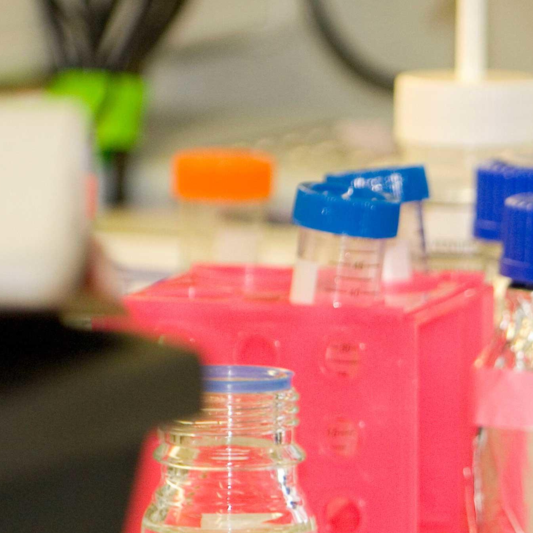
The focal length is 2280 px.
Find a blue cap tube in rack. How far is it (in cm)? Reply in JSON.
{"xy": [340, 243], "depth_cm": 78.3}
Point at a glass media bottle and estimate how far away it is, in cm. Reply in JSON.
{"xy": [232, 503], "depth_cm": 72.9}
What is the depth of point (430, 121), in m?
1.030
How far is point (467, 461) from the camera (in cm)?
82.6
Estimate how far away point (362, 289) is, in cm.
78.2
